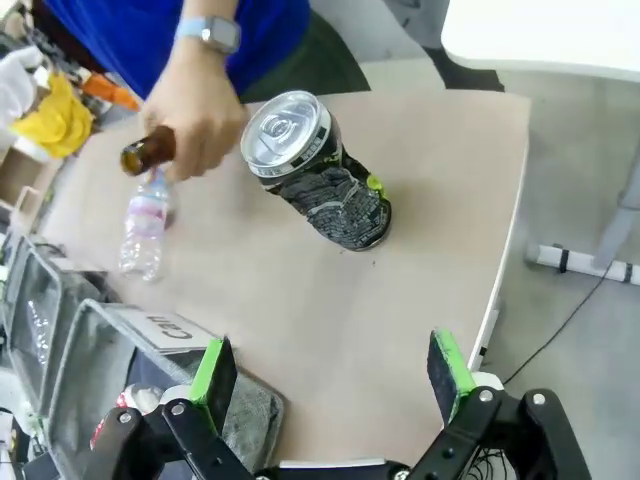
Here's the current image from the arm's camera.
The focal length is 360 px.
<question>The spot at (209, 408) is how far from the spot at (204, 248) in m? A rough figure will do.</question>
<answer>~0.32 m</answer>
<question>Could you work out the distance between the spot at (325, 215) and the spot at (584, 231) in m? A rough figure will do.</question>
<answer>~1.07 m</answer>
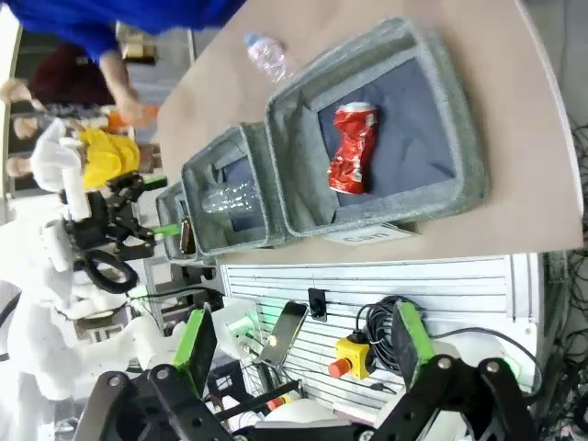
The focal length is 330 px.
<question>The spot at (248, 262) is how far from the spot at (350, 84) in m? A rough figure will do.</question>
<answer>~0.48 m</answer>
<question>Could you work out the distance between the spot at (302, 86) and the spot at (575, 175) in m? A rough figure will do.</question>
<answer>~0.38 m</answer>
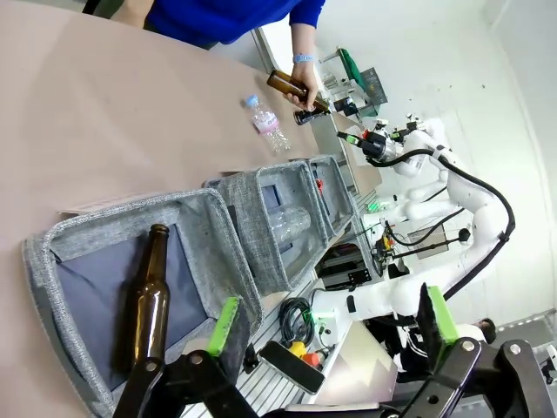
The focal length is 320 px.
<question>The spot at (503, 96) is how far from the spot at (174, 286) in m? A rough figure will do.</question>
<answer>~3.71 m</answer>
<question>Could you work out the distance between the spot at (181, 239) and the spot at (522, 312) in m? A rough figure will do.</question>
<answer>~4.12 m</answer>
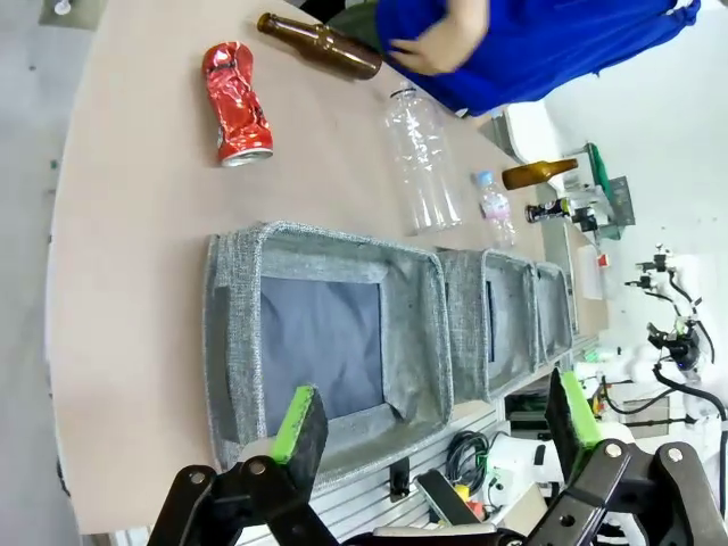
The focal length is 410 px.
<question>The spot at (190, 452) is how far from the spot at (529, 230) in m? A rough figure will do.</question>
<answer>~1.02 m</answer>
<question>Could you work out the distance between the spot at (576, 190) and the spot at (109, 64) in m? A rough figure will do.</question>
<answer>~2.12 m</answer>
